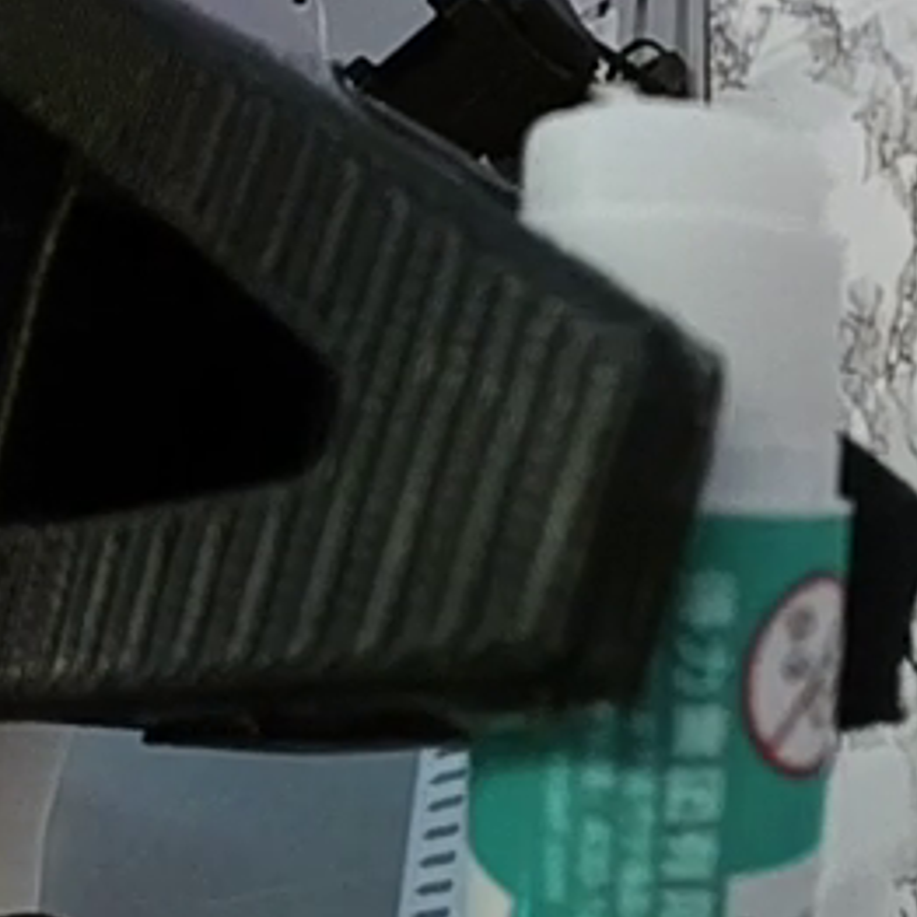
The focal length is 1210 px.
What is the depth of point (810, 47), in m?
0.52
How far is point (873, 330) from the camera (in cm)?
41.1
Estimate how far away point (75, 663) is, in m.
0.06
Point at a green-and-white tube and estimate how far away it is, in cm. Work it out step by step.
Location: (645, 841)
Endpoints: (475, 767), (824, 798)
Size in pixels = sqrt((824 - 475)^2 + (798 - 767)^2) = 350 px
Physical size ≈ 1.7 cm
Distance from the camera = focal length * physical size / size in pixels = 1210 * 1.7 / 350 = 5.9 cm
